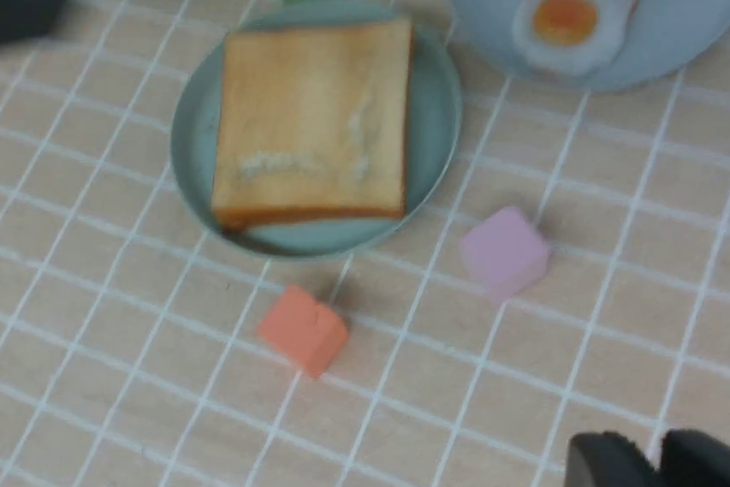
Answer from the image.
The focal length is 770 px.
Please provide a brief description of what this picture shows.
The picture shows a beige surface with a white grid pattern, on which there are an orange-red cube, a pink cube, a plate holding what looks like a slice of bread, and part of another plate with what looks like a fried egg.
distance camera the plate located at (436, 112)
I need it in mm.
503 millimetres.
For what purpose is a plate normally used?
A plate is normally used to hold or serve food.
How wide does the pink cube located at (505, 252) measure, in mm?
46 millimetres.
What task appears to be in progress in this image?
It appears to be a task of handling objects on a tabletop with a gripper, although the exact goal is not clear.
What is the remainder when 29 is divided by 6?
The remainder is five.
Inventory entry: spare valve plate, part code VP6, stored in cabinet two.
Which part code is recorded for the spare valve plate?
The recorded part code is VP6.
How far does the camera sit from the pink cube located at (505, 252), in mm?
431 millimetres.
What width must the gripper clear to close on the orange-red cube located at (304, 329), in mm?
49 millimetres.
